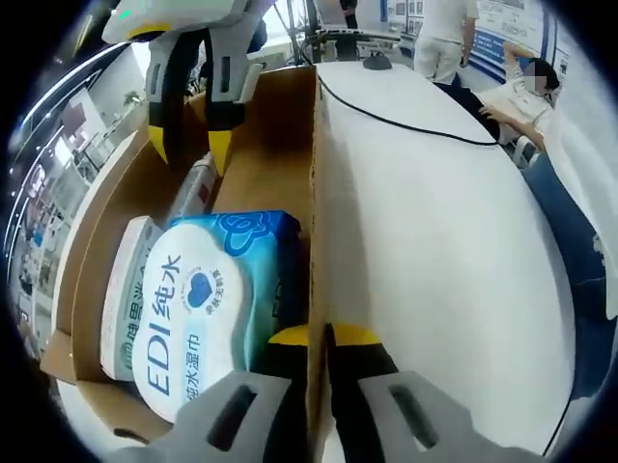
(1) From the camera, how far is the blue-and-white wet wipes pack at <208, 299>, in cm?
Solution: About 8 centimeters.
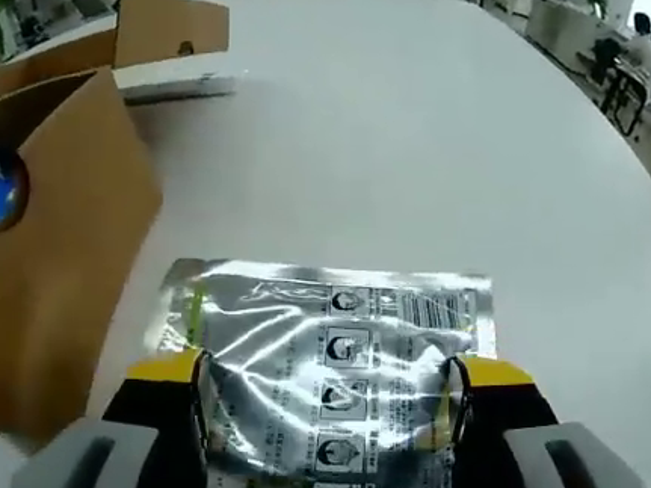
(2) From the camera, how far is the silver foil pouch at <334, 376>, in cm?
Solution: About 12 centimeters.
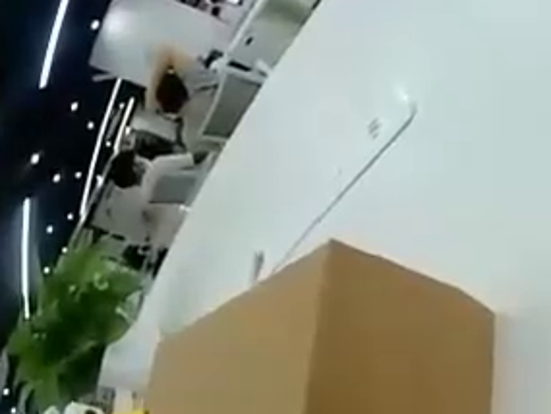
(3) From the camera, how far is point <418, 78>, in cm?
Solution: About 31 centimeters.
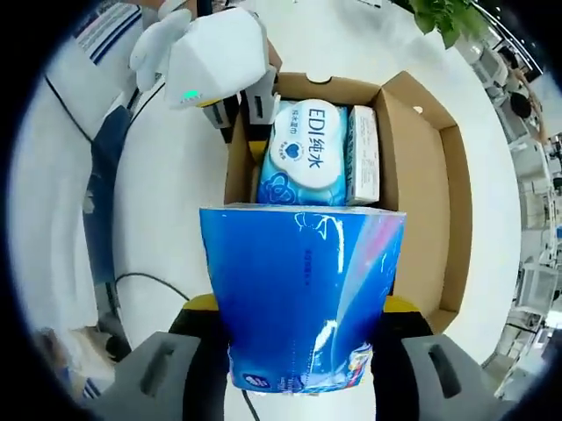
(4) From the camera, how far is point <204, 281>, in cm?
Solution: About 23 centimeters.
